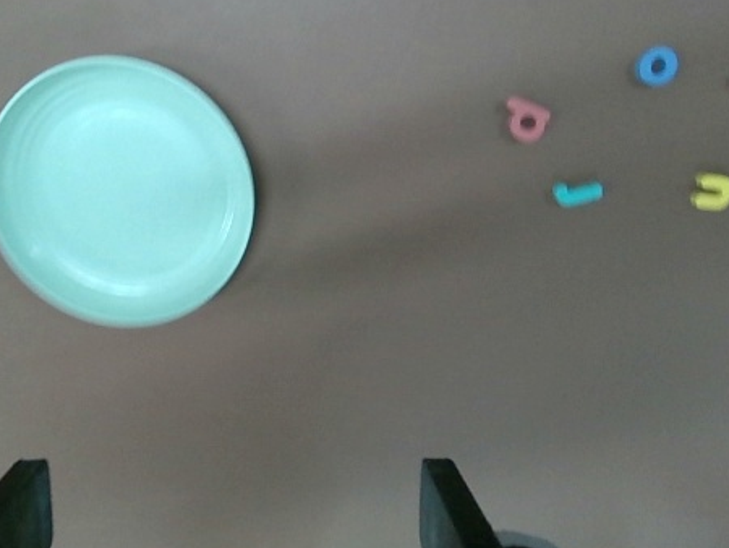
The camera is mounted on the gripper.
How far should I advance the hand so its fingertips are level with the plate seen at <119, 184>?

31.1 centimeters

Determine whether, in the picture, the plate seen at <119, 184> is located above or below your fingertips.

Above

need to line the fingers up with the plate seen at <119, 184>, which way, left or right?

Left

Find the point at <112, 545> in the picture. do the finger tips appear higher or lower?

Higher

